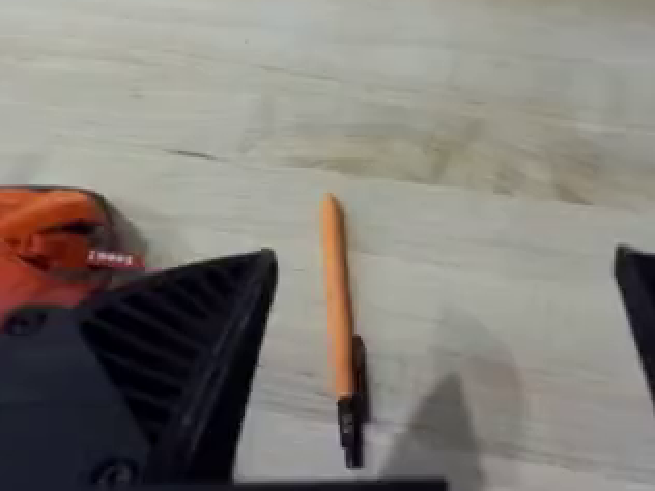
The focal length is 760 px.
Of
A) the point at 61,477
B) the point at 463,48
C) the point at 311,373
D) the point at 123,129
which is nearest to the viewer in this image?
the point at 61,477

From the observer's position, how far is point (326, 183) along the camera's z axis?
0.437 m

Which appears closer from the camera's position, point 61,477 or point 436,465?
point 61,477

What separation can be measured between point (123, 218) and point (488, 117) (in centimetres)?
21.9

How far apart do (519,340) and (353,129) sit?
0.158 metres

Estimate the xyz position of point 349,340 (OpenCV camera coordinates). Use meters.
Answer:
(0.012, 0.048, 0.392)

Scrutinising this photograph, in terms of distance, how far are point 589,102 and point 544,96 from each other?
26mm

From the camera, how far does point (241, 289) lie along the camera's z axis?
0.549 feet

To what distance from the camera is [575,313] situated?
1.236 feet

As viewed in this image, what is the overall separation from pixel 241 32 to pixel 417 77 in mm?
122

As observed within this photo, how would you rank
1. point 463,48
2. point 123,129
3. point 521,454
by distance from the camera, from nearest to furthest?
point 521,454, point 463,48, point 123,129

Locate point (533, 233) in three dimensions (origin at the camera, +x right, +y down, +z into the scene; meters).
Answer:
(0.111, -0.006, 0.397)

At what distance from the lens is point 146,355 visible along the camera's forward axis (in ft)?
0.486

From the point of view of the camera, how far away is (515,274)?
392 mm

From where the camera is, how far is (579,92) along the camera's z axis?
1.379 ft

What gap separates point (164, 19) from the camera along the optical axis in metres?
0.509

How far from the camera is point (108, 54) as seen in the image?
50.8cm

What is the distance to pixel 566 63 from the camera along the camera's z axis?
1.407 feet

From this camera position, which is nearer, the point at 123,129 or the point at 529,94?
the point at 529,94

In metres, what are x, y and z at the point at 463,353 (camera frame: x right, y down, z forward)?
(0.069, 0.055, 0.384)

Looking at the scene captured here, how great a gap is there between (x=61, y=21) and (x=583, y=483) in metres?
0.433

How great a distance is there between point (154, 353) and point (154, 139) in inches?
13.61

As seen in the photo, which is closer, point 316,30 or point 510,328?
point 510,328
